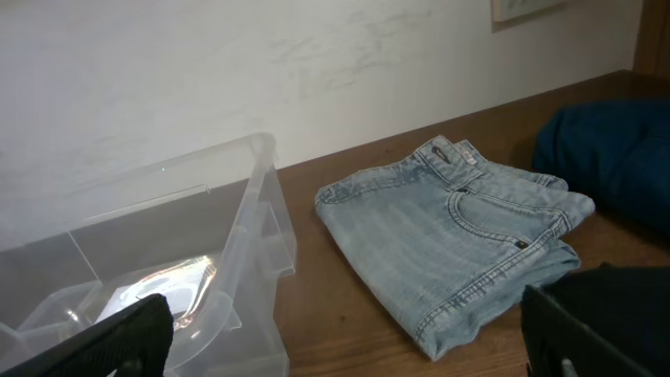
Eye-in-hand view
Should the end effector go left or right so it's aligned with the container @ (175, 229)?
left
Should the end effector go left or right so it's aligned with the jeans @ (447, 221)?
right
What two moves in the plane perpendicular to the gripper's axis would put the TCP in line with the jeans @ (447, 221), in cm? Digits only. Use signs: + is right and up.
11.2, -9.8
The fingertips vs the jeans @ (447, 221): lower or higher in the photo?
lower
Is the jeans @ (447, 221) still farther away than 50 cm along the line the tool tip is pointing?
no
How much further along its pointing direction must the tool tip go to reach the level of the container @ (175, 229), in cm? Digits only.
30.0
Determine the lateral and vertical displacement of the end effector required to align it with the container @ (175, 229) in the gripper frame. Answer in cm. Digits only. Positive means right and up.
-20.4, -15.9
